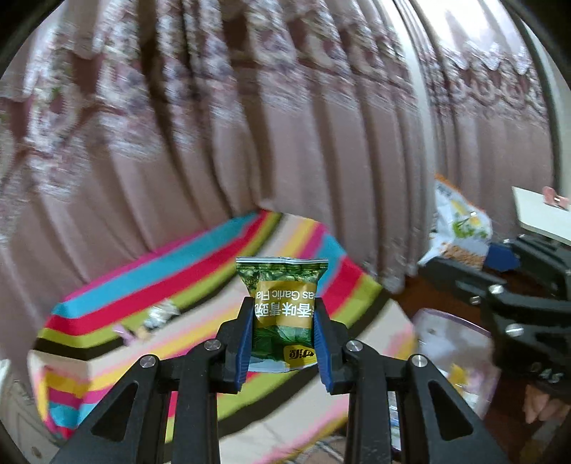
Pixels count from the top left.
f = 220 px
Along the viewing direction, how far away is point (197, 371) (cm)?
6.3 centimetres
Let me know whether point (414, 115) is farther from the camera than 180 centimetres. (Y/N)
N
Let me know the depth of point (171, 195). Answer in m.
0.558 metres
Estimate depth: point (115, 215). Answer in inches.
19.2 inches
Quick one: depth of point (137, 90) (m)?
0.360 metres
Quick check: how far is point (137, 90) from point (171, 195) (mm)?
324 millimetres
